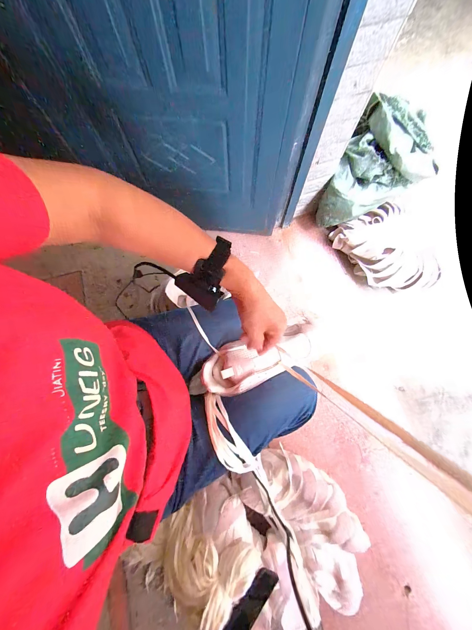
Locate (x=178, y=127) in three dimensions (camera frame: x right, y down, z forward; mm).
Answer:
(-146, -474, 598)

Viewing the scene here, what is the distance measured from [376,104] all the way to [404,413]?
1091mm

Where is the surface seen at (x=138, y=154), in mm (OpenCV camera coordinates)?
(-269, -444, 655)

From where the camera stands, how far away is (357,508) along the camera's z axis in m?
0.810

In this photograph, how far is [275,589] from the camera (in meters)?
0.607

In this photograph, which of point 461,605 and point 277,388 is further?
point 461,605

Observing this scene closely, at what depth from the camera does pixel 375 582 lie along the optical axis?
2.522 ft

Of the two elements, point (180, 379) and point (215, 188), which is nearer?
point (180, 379)

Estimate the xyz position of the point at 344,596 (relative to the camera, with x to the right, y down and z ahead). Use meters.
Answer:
(0.284, 0.736, 0.620)

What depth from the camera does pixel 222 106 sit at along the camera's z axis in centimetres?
55.9

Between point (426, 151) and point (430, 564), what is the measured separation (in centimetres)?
140.8

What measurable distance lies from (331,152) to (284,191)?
18.2 centimetres

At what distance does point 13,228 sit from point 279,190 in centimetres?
80.1

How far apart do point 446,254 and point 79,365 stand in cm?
142.6

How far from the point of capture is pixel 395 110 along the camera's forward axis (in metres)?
0.810

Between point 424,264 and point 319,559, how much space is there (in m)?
1.059

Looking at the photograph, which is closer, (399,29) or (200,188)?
(399,29)

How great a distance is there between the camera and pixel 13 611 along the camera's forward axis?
121 mm

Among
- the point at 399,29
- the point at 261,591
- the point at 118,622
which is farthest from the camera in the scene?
the point at 118,622

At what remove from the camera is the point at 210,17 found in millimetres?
377

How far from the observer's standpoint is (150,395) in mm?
334

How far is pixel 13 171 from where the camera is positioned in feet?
0.576

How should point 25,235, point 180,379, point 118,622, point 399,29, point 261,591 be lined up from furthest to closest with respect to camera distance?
point 118,622, point 261,591, point 399,29, point 180,379, point 25,235
